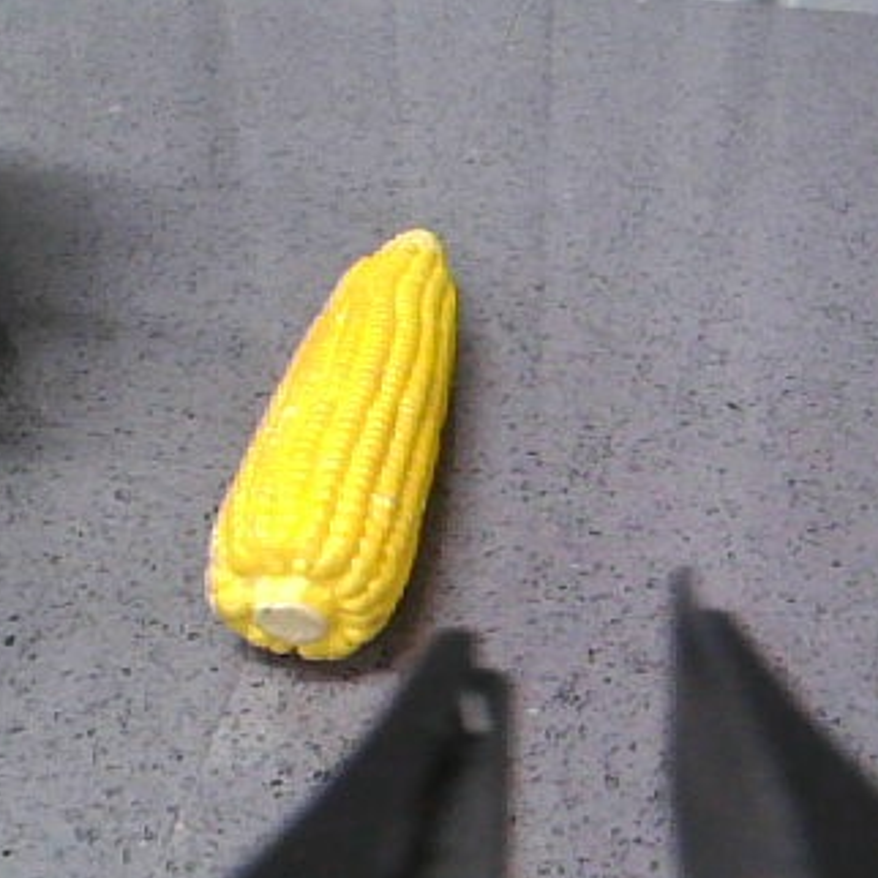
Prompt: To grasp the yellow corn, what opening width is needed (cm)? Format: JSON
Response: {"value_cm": 4.8}

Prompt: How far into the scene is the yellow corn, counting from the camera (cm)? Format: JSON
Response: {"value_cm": 32.4}

